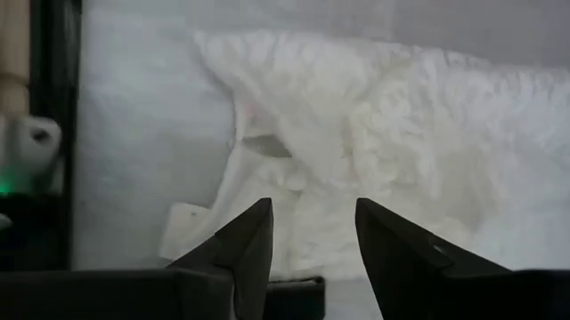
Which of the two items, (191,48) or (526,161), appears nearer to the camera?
(191,48)

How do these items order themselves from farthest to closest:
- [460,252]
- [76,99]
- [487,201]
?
[487,201] > [76,99] > [460,252]

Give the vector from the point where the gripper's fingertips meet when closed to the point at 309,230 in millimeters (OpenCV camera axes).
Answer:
(11, 45, 165)

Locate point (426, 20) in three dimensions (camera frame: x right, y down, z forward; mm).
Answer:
(128, -133, 264)

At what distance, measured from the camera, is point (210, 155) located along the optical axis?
23.7cm

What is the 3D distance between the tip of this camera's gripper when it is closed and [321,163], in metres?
0.16

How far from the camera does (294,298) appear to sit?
27.1 centimetres

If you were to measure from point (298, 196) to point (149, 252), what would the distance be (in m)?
0.14

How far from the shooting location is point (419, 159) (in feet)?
0.95

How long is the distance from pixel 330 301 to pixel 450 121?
223mm

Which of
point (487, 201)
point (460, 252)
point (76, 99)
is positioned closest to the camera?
point (460, 252)

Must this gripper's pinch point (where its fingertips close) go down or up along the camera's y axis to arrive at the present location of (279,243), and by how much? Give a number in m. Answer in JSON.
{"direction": "down", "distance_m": 0.055}

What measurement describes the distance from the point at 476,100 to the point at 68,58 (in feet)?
1.18

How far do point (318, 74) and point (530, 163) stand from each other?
279mm

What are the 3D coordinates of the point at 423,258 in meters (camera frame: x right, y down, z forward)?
(0.030, 0.021, 0.062)

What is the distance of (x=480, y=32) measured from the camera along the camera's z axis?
282mm

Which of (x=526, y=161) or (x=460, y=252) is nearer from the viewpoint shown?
(x=460, y=252)

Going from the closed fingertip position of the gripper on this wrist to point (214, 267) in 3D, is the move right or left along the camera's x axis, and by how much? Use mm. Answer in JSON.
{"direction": "left", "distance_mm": 25}

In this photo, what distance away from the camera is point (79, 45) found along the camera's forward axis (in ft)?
0.66

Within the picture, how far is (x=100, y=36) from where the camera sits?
0.20 meters

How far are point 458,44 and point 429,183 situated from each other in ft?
0.46

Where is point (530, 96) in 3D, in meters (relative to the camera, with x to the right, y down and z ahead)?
(0.266, -0.073, 0.312)

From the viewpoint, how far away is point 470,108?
0.29 metres

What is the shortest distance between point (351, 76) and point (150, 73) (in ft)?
0.54

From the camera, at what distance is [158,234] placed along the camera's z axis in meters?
0.24

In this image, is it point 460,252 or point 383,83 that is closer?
point 460,252

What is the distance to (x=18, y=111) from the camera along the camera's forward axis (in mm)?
188
